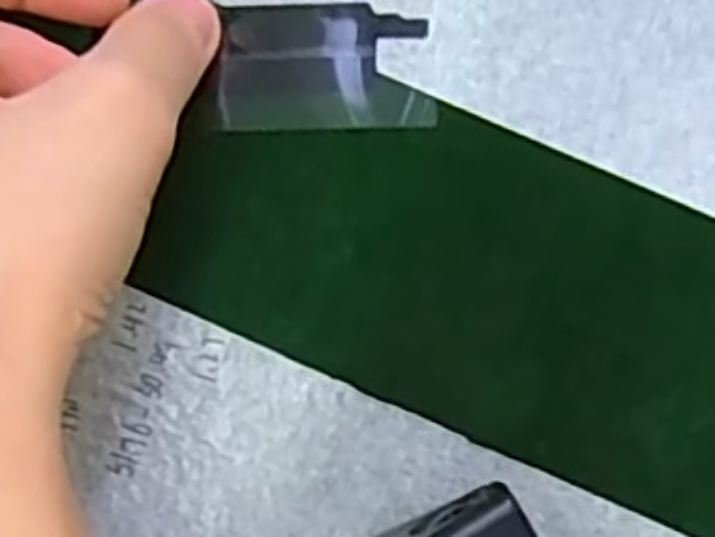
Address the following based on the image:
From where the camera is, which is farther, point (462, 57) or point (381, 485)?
point (462, 57)

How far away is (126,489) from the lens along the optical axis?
0.650ft

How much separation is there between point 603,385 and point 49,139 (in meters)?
0.102

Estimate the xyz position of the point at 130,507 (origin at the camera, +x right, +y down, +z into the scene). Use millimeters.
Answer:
(-40, 42, 197)

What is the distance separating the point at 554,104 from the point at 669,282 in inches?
1.58

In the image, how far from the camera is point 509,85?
21.4 centimetres

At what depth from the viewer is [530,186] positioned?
208 mm

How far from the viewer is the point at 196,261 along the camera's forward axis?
0.686ft

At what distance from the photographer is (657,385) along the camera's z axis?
19.6cm

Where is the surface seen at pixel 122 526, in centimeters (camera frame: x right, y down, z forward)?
(-4.1, 4.5, 19.6)

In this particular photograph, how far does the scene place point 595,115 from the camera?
8.31 inches

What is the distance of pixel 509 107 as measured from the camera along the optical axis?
0.213 m

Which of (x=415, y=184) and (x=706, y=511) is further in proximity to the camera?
(x=415, y=184)

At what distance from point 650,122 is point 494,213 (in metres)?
0.034

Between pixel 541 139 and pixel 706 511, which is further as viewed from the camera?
pixel 541 139

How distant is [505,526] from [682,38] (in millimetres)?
110

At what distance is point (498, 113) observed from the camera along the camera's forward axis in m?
0.213

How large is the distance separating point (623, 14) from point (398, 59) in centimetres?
4.4

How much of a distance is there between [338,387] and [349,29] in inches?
2.75

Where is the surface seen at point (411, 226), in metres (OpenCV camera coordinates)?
(0.010, -0.008, 0.207)

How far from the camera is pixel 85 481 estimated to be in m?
0.200
